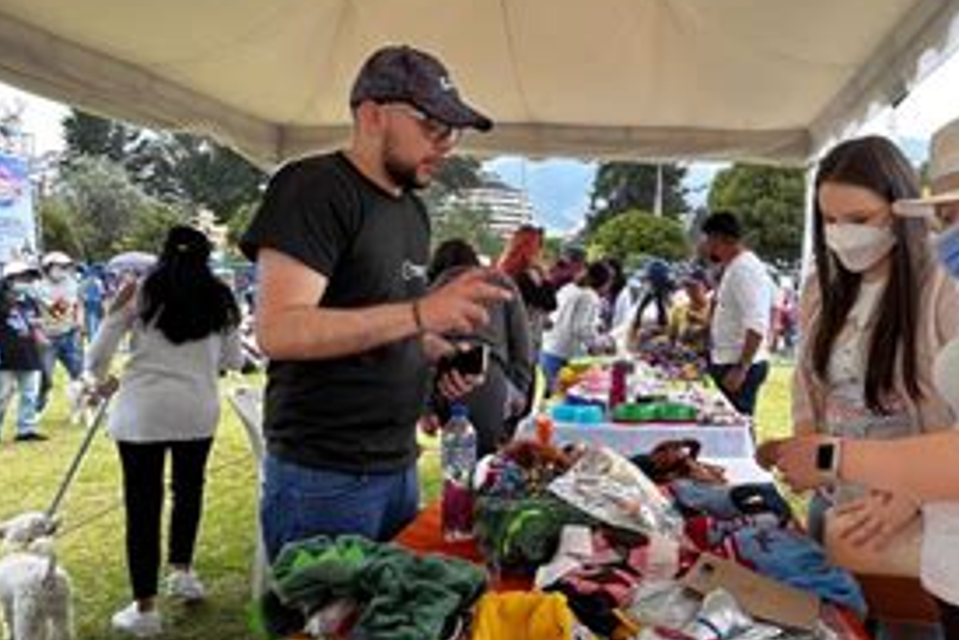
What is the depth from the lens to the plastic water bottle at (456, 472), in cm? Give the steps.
Edges: (458, 405), (459, 540)
Real size across the view: about 29.7 cm
Size in the image = sqrt((459 - 458)^2 + (540 - 405)^2) = 135 px
Focal length: about 850 px
Depth = focal length * real size / size in the image = 850 * 29.7 / 135 = 187.0 cm
